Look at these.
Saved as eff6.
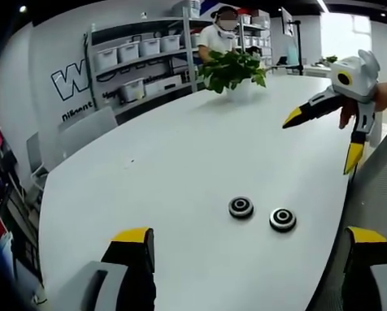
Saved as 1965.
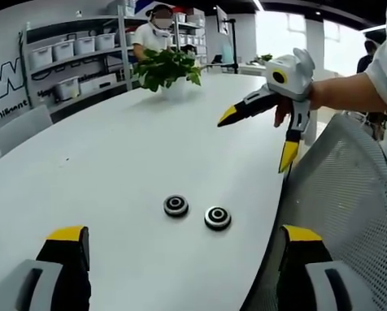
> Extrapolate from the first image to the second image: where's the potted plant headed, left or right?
left
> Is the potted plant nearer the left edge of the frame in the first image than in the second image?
no
